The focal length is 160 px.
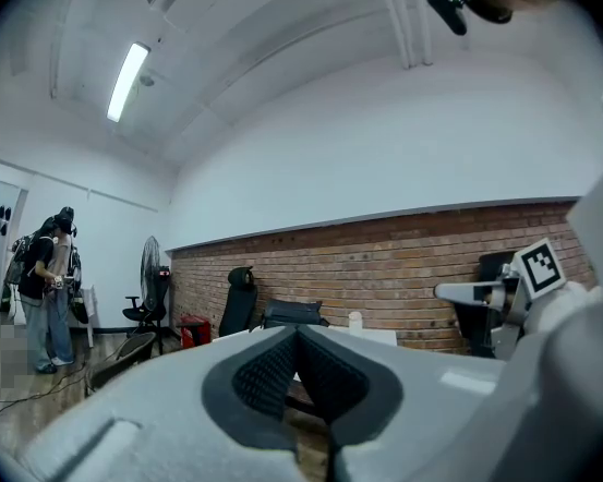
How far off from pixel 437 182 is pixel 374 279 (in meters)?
0.666

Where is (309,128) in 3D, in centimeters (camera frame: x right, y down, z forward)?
(6.8, -95.0, 123.8)

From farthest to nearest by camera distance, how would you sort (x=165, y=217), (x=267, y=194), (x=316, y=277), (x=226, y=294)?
(x=165, y=217) → (x=226, y=294) → (x=267, y=194) → (x=316, y=277)

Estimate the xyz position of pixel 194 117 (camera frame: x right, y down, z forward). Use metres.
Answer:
(-1.436, -1.709, 1.707)

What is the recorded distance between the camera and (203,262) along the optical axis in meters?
1.841

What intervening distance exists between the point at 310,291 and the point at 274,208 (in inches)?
26.51

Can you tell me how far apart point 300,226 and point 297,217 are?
0.211 ft

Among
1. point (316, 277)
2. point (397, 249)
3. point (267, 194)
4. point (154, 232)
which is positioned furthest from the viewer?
point (154, 232)

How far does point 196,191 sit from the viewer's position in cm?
200.7

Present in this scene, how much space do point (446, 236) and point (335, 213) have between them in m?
0.686

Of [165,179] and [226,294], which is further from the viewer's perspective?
[165,179]

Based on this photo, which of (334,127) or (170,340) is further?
(170,340)

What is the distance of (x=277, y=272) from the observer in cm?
128.6

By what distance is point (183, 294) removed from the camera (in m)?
1.992

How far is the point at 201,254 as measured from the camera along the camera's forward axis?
1898mm

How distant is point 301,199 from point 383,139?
0.683m

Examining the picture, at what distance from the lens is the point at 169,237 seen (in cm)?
226.5

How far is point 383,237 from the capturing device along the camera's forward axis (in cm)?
96.7

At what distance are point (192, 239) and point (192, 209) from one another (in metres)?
0.445

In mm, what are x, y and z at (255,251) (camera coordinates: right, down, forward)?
(-412, 92, 1443)

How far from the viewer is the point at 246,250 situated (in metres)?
1.499

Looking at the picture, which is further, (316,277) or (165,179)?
(165,179)

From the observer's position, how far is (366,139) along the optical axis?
97.7cm
